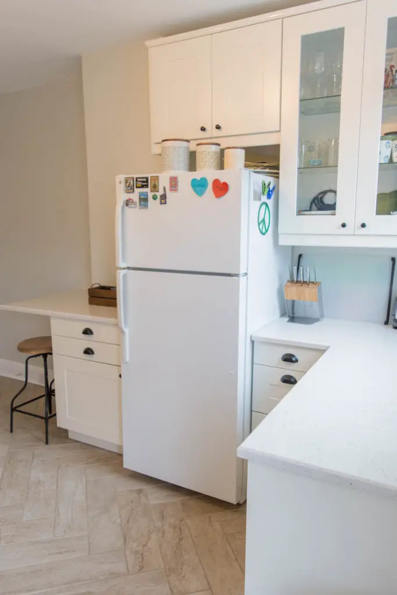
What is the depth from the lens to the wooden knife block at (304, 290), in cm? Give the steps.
Opposite edges: (284, 290), (320, 291)
Physical size parallel to the image plane ≈ 19.4 cm
Size in pixels = sqrt((320 - 284)^2 + (291 - 290)^2) = 36 px
Focal length ≈ 440 px
Depth = focal length * physical size / size in pixels = 440 * 19.4 / 36 = 237.1 cm
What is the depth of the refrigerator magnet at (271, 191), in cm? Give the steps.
Opposite edges: (272, 184), (269, 199)
Physical size parallel to the image plane ≈ 8.0 cm
Size in pixels = sqrt((272 - 269)^2 + (199 - 184)^2) = 15 px
Depth = focal length * physical size / size in pixels = 440 * 8.0 / 15 = 234.7 cm
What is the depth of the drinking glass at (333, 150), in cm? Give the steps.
Opposite edges: (333, 137), (332, 166)
Physical size parallel to the image plane ≈ 13.9 cm
Size in pixels = sqrt((333 - 332)^2 + (166 - 137)^2) = 29 px
Depth = focal length * physical size / size in pixels = 440 * 13.9 / 29 = 210.9 cm
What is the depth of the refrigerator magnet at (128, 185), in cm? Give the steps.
Opposite edges: (129, 176), (129, 193)
Physical size parallel to the image plane ≈ 8.5 cm
Size in pixels = 193 - 176 = 17 px
Depth = focal length * physical size / size in pixels = 440 * 8.5 / 17 = 220.0 cm
